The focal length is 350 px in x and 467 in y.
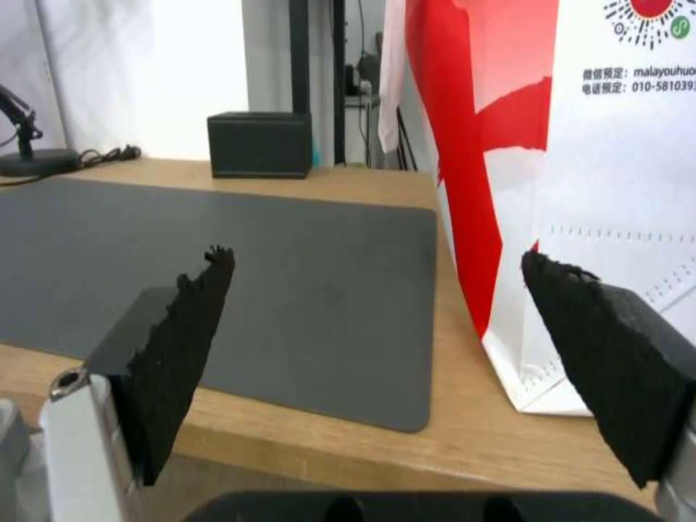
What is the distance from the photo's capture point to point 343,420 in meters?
0.194

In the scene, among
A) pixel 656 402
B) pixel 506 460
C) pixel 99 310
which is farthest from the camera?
pixel 99 310

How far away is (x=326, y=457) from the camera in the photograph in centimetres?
18.0

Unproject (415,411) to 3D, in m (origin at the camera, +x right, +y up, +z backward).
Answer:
(0.037, -0.065, -0.199)

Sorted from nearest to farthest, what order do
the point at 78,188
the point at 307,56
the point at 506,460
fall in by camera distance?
the point at 506,460 → the point at 78,188 → the point at 307,56

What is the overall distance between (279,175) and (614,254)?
629mm

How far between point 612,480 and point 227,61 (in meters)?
0.902

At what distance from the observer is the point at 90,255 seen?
39.6 cm

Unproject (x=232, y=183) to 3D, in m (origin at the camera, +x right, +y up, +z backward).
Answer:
(-0.231, 0.109, -0.701)

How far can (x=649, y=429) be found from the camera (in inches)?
3.16

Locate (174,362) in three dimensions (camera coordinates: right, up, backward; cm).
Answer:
(-4.6, -2.1, -9.3)

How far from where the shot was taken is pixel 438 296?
0.309m

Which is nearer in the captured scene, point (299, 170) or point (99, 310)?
point (99, 310)

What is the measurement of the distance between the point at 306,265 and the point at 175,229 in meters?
0.214

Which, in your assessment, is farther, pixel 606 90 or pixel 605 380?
pixel 606 90

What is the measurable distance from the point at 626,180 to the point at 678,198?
0.029 meters

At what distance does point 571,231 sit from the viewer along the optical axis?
0.667 ft

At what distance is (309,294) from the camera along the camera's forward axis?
309 millimetres

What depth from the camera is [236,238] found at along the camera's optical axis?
423mm

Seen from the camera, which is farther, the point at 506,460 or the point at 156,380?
the point at 506,460

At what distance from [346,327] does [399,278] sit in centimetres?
8.8

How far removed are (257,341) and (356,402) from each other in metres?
0.087

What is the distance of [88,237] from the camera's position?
0.441 metres
